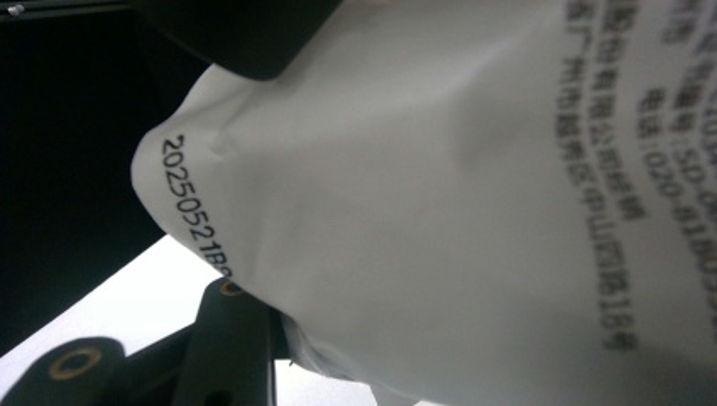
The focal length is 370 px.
Q: Need the farther of the spot at (102, 286) and the spot at (173, 317) from the camera.
(A) the spot at (173, 317) (B) the spot at (102, 286)
A: (B)
Q: How far back from the lens is the spot at (132, 325)?
(A) 306 mm (B) 554 mm
A: (A)
Q: What is the depth value of the spot at (168, 278)?
(A) 359 mm (B) 75 mm (C) 213 mm (D) 127 mm
A: (A)
Q: The spot at (197, 281) is how far from the camera?
(A) 222 mm (B) 342 mm (C) 144 mm
A: (B)
Q: Along the viewing direction, how far away is the spot at (159, 323)?
(A) 1404 mm (B) 648 mm (C) 299 mm (D) 3041 mm
A: (C)
Q: I'd like to know the distance between the spot at (173, 317) and the spot at (159, 323).
A: 11 mm
Q: How far from the spot at (83, 315) is the spot at (102, 286)?
(A) 42 mm (B) 22 mm
A: (A)
Q: How far from the spot at (168, 278) is the spot at (197, 281)?
(A) 39 mm (B) 23 mm
A: (A)
